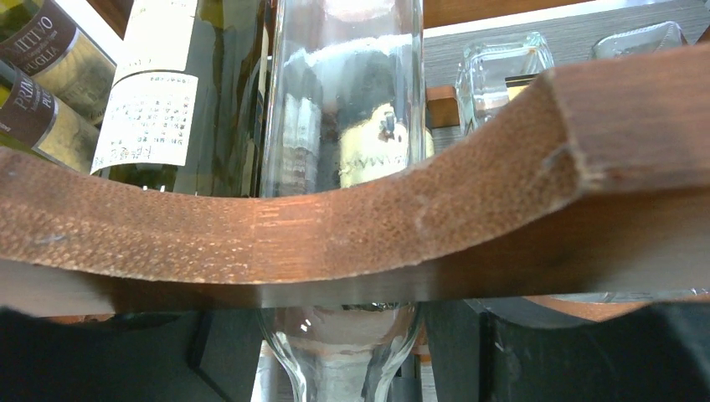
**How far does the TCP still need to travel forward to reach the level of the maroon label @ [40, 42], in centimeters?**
Approx. 17.1 cm.

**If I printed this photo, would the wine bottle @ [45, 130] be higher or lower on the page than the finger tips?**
In the photo, the wine bottle @ [45, 130] appears higher than the finger tips.

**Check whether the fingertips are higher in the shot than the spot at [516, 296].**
Yes.

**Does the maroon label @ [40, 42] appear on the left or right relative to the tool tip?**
I'd say left.

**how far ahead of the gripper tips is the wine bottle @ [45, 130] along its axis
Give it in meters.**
About 0.108 m, forward only.

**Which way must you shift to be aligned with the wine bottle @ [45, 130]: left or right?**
Left.

